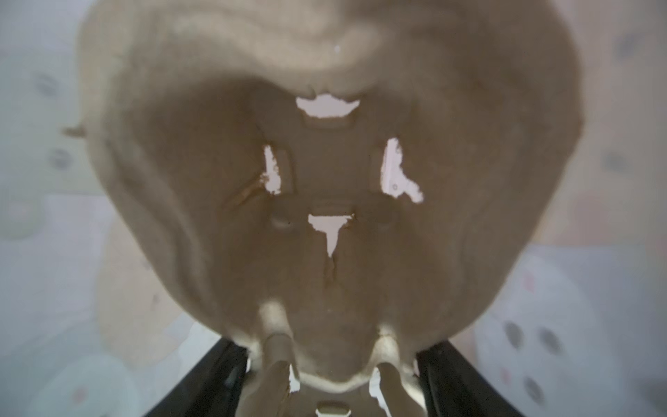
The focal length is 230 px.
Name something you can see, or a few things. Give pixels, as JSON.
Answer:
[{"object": "brown pulp cup carrier", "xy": [324, 180]}]

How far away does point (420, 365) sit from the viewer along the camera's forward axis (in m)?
0.078

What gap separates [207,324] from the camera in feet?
0.250

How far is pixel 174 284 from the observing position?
0.246 feet

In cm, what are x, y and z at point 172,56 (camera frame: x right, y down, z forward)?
(-3.5, -3.1, 5.2)

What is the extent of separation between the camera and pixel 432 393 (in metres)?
0.076

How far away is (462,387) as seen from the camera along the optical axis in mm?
64

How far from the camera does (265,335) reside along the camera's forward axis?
0.084 meters

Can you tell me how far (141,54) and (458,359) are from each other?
113 millimetres

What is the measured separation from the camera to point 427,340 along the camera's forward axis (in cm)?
7.7

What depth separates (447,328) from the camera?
77 mm

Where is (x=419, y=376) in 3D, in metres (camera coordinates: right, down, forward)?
(0.030, 0.054, 0.078)

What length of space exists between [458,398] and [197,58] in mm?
106
